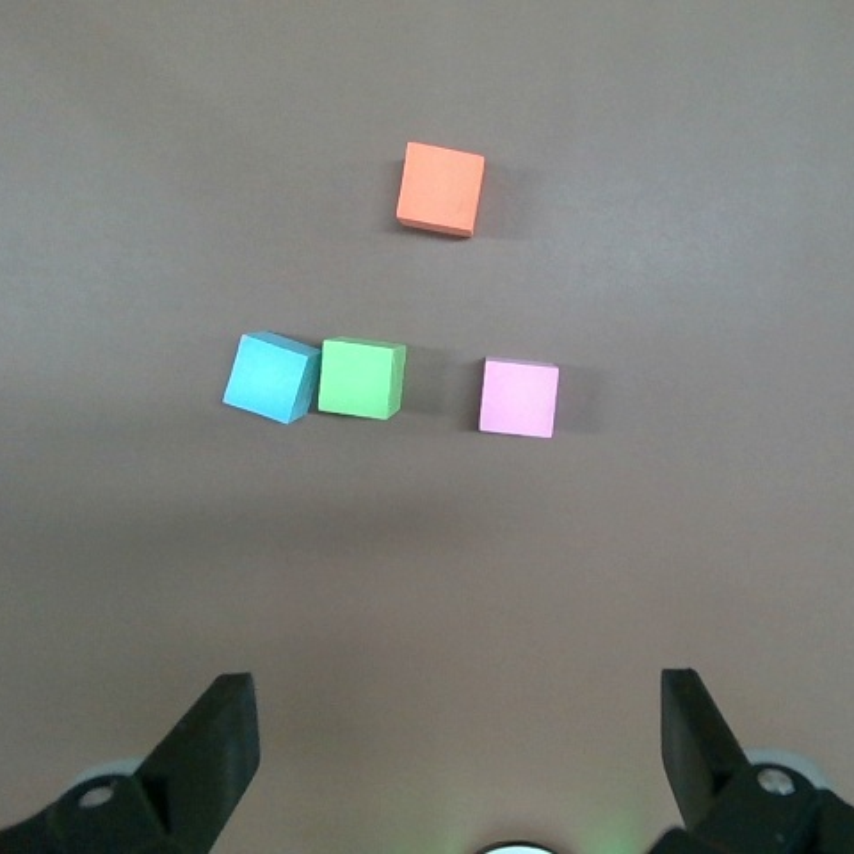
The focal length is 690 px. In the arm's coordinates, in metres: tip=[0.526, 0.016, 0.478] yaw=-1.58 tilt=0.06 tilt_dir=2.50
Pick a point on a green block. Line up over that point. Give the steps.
Green block: at (362, 372)
Spot straight below the gripper: (505, 419)
Gap right in the picture ≈ -0.118 m
Gap up in the picture ≈ 0.041 m
Picture right, in the arm's axes = (cos(yaw), sin(yaw)) = (cos(-1.58), sin(-1.58)) = (-0.009, -1.000)
Picture up, in the arm's axes = (-sin(yaw), cos(yaw)) = (1.000, -0.009)
Move = gap right × picture right + gap up × picture up = -0.118 × (-0.009, -1.000) + 0.041 × (1.000, -0.009) = (0.042, 0.118) m
New position = tip + move = (0.526, 0.016) + (0.042, 0.118) = (0.568, 0.134) m
Length of the move = √(0.042² + 0.118²) = 0.125 m
Lined up before the move (within 0.02 m)? 0.125 ≥ 0.02, so no
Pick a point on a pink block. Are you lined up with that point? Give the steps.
Pink block: at (520, 390)
Spot straight below the gripper: (505, 419)
Gap right in the picture ≈ 0.013 m
Gap up in the picture ≈ 0.025 m
Picture right, in the arm's axes = (cos(yaw), sin(yaw)) = (cos(-1.58), sin(-1.58)) = (-0.009, -1.000)
Picture up, in the arm's axes = (-sin(yaw), cos(yaw)) = (1.000, -0.009)
Move = gap right × picture right + gap up × picture up = 0.013 × (-0.009, -1.000) + 0.025 × (1.000, -0.009) = (0.025, -0.013) m
New position = tip + move = (0.526, 0.016) + (0.025, -0.013) = (0.551, 0.003) m
Length of the move = √(0.025² + (-0.013)²) = 0.028 m
Lined up (within 0.02 m)? 0.028 ≥ 0.02, so no
